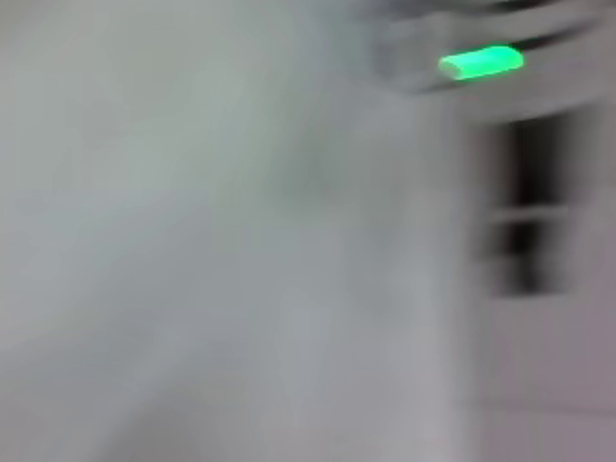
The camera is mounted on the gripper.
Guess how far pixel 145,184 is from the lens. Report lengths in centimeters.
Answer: 34.3
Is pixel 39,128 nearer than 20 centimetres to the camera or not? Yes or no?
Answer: no
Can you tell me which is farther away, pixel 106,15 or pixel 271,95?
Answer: pixel 271,95
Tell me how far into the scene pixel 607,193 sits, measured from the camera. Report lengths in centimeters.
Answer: 99.7
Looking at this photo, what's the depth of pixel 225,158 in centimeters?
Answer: 39.1
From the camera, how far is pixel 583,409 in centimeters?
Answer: 97.9
